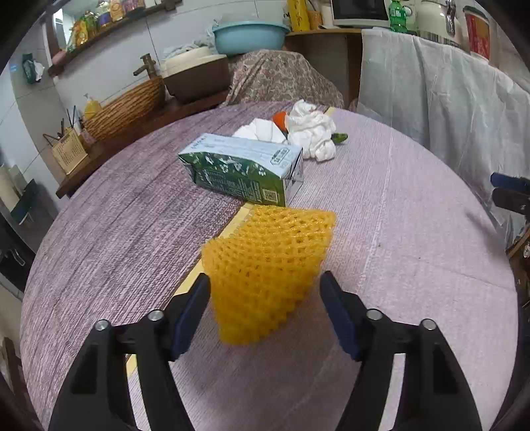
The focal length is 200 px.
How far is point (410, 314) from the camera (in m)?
0.104
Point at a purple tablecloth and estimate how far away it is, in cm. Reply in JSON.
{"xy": [414, 251], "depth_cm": 13.2}
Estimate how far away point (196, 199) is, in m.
0.211
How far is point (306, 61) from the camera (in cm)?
62.1
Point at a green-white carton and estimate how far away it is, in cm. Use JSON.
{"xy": [243, 168], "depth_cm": 15.9}
